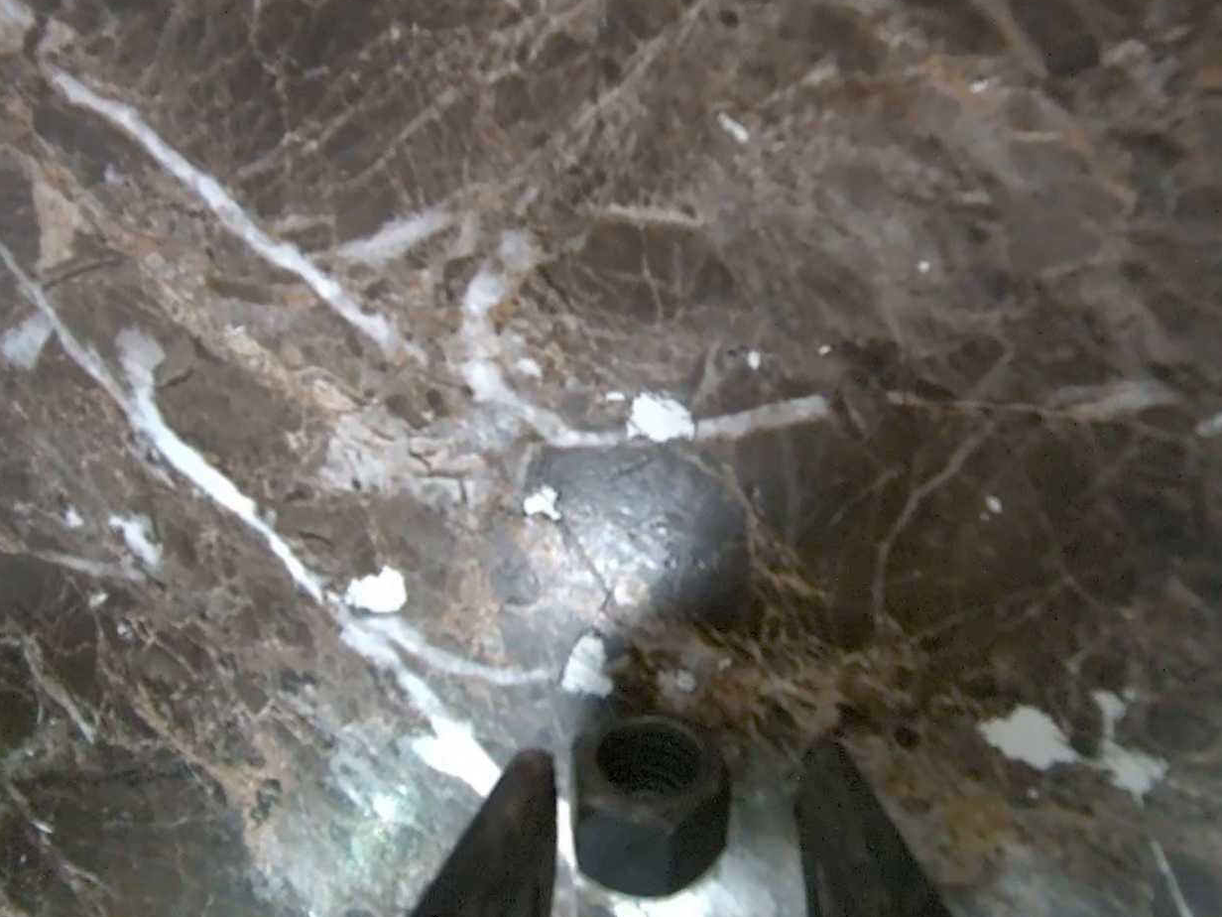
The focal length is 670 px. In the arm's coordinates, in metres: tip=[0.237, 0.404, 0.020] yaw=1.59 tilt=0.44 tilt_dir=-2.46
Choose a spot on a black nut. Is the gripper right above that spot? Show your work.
Black nut: pixel (650, 772)
Going straight down, the gripper lands at: (680, 784)
Offset right in the picture ≈ -0.003 m
Offset up in the picture ≈ 0.003 m
Picture right, in the arm's axes = (cos(yaw), sin(yaw)) = (cos(1.59), sin(1.59)) = (-0.019, 1.000)
Picture up, in the arm's axes = (-sin(yaw), cos(yaw)) = (-1.000, -0.019)
Move = offset right × picture right + offset up × picture up = -0.003 × (-0.019, 1.000) + 0.003 × (-1.000, -0.019) = (-0.003, -0.003) m
New position = tip + move = (0.237, 0.404) + (-0.003, -0.003) = (0.234, 0.401) m
Distance to move = √((-0.003)² + (-0.003)²) = 0.004 m
Lined up (within 0.02 m)? 0.004 < 0.02, so yes
